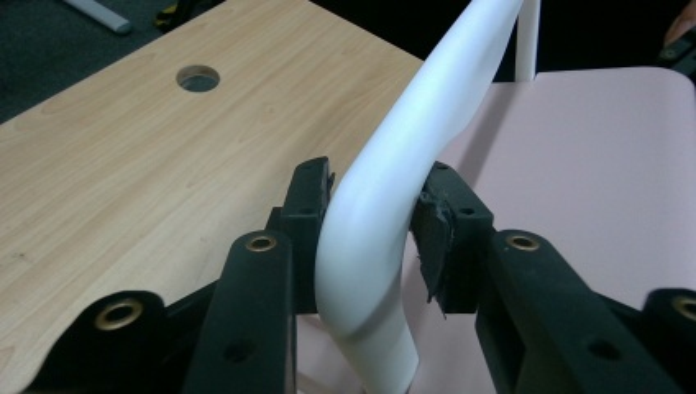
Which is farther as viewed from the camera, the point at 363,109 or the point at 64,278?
the point at 363,109

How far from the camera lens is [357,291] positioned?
0.278 feet

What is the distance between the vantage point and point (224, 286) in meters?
0.06

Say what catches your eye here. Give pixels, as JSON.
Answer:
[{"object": "handle", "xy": [427, 105]}]

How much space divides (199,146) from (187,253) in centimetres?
12.3

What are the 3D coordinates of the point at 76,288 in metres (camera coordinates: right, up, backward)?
(-0.216, -0.072, -0.281)

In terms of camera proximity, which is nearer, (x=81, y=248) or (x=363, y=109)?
(x=81, y=248)

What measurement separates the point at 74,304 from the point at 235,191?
0.518 ft

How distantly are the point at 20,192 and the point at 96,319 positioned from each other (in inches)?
13.98

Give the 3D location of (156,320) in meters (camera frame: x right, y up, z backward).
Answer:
(-0.033, -0.021, -0.061)

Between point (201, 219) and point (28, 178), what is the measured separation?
0.16 m

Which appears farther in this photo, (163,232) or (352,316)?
(163,232)

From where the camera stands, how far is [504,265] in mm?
69

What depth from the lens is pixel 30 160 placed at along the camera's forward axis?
332 mm

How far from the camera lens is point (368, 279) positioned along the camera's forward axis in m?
0.09

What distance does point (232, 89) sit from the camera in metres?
0.43

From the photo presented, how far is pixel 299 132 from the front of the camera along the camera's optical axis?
419 mm

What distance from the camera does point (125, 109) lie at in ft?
1.26
